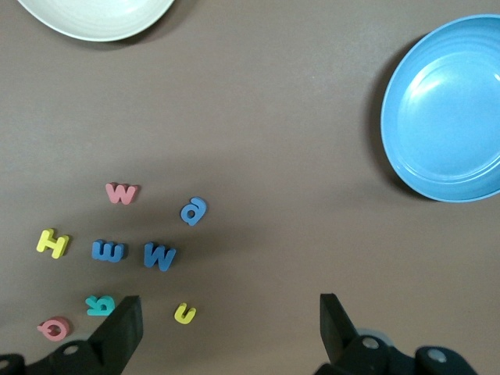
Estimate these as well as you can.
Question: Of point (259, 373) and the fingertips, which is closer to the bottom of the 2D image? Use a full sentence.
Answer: Point (259, 373) is closer to the bottom edge than the fingertips.

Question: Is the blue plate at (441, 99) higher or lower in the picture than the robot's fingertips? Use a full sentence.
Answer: In the picture, the blue plate at (441, 99) appears higher than the robot's fingertips.

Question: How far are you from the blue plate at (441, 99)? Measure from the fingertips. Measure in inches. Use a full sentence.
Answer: Measured from the fingertips, the blue plate is 13.1 in away.

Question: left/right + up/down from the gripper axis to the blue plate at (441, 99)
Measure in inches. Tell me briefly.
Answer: You'd move 9.1 in to the right and 5.5 in up.

